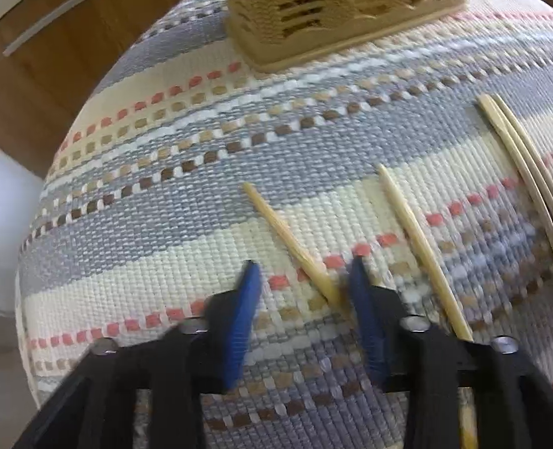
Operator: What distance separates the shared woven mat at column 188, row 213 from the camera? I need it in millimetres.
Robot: 145
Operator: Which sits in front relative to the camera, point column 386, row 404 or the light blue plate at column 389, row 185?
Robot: Can't see any light blue plate.
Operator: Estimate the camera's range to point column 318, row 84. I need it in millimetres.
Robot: 154
